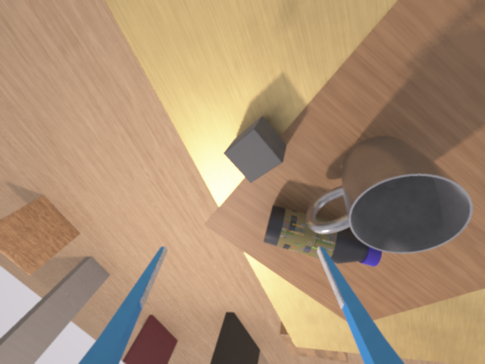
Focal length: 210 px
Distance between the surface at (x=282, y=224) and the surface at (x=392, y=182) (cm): 11.7 cm
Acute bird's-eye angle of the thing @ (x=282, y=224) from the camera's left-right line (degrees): 7°
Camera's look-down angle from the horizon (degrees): 54°
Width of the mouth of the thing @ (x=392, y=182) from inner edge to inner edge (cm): 6.7 cm
